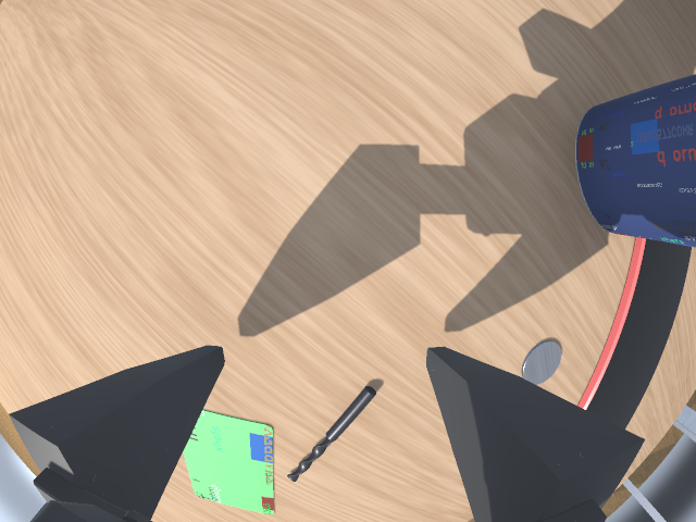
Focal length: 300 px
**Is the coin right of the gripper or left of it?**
Right.

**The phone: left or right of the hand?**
Right.

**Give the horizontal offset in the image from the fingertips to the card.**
5.4 centimetres left.

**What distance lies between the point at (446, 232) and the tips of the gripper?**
Approximately 6.7 centimetres.

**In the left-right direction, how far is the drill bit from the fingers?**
0.4 centimetres right.

